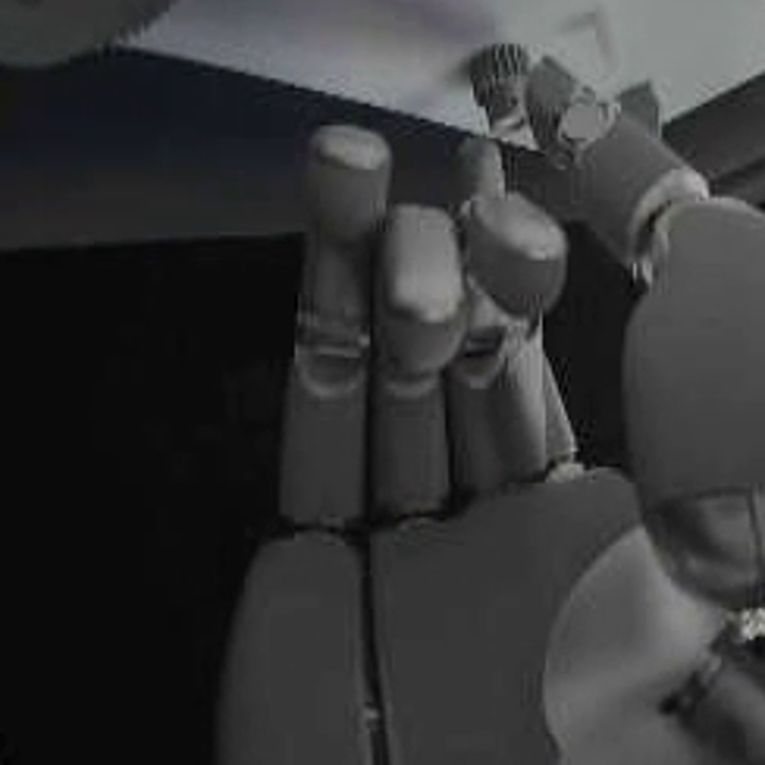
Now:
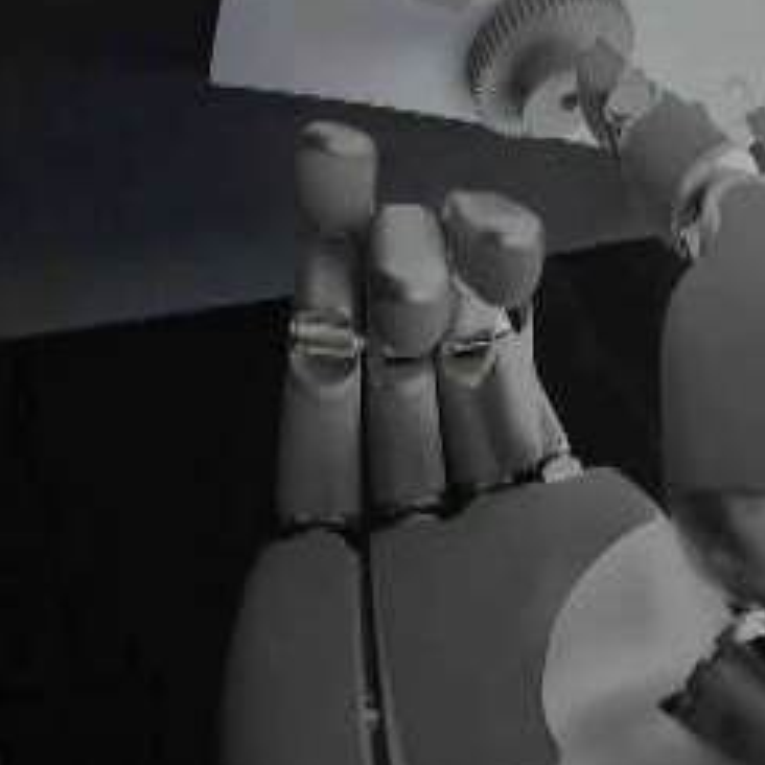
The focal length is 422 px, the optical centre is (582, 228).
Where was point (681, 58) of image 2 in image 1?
out of view
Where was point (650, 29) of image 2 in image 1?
out of view
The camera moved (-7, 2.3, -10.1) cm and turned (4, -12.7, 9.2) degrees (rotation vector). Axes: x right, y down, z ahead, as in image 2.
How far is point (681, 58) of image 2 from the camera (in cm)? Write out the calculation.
In image 1: out of view, so can't triangulate
Depth ≈ 19.7 cm
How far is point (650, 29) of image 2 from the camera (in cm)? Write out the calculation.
In image 1: out of view, so can't triangulate
Depth ≈ 16.7 cm
